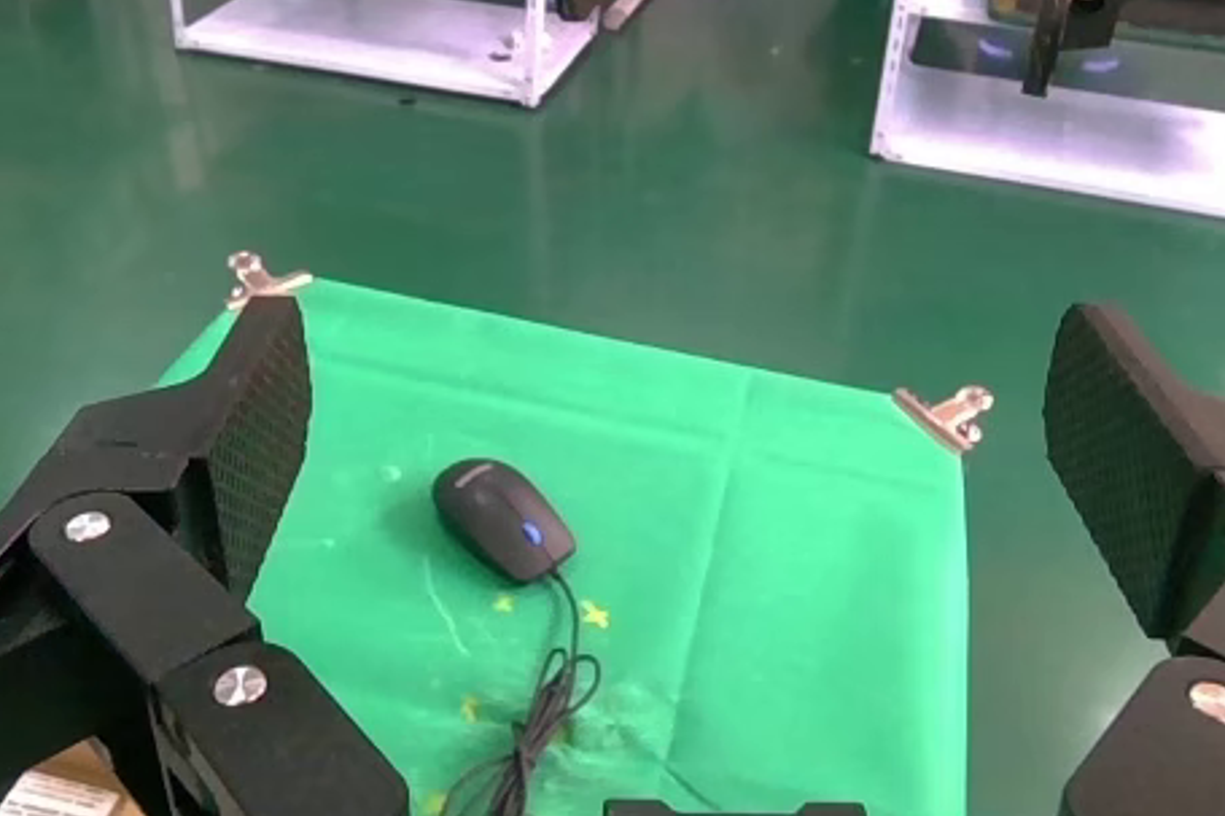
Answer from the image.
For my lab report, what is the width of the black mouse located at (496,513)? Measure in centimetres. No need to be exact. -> Approximately 6cm.
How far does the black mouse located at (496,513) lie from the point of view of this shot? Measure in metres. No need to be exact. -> Approximately 0.75m.
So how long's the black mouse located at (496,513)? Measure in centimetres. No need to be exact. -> Approximately 10cm.
